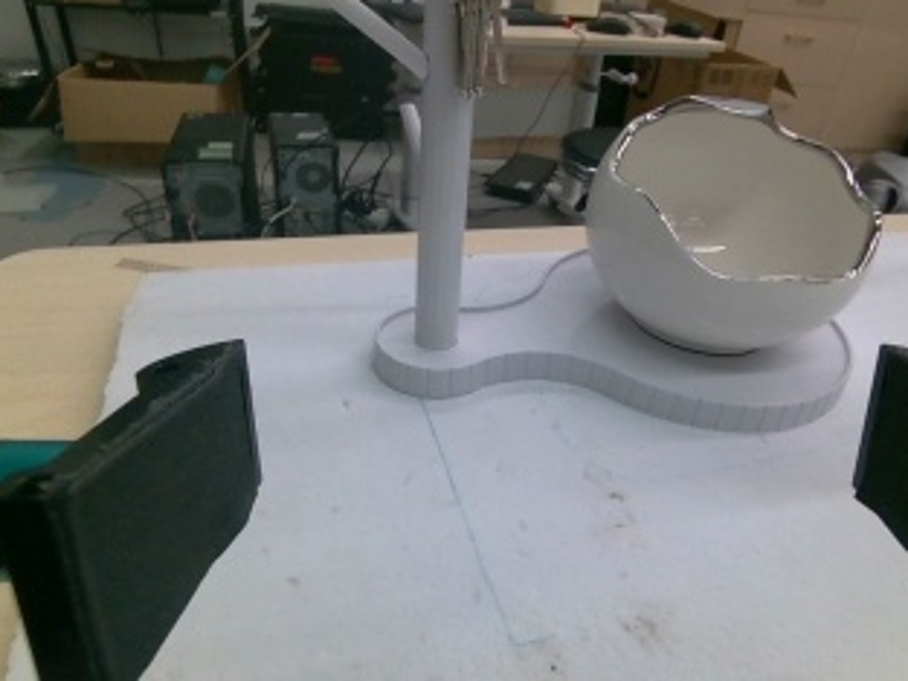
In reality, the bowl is 12.6 cm wide.
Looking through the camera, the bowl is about 35.6 cm away.
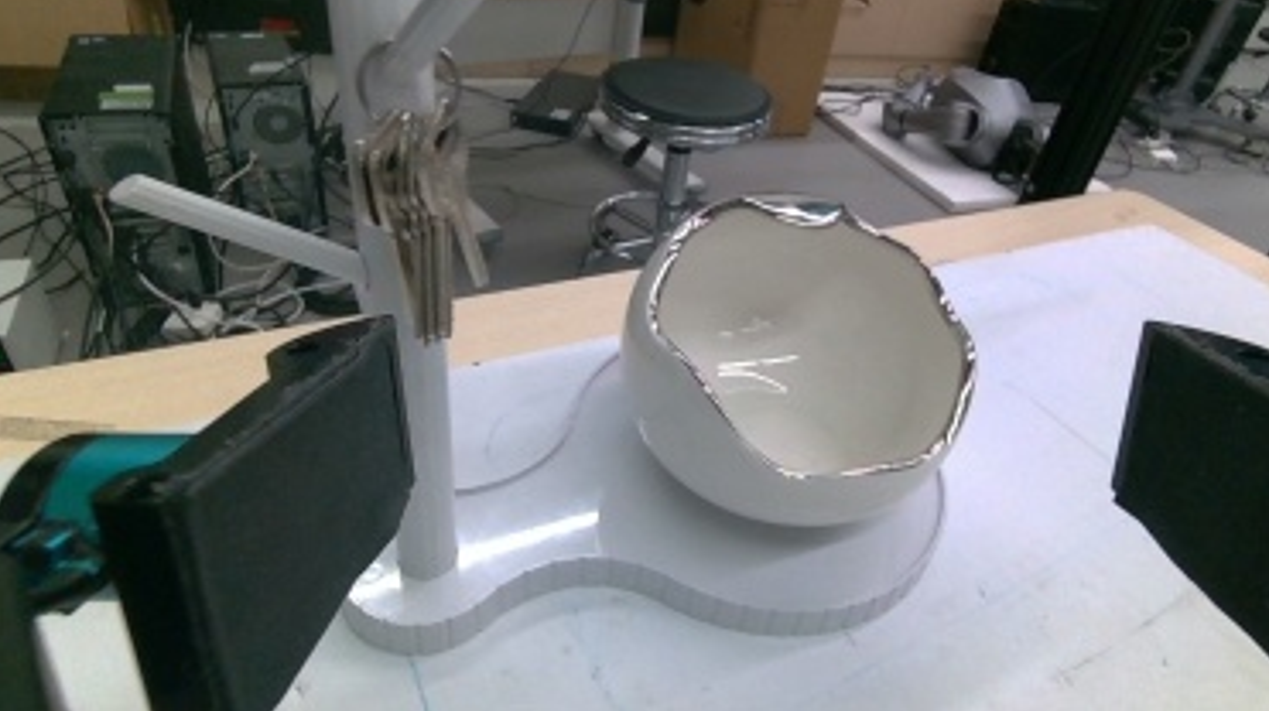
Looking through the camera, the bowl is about 34.1 cm away.
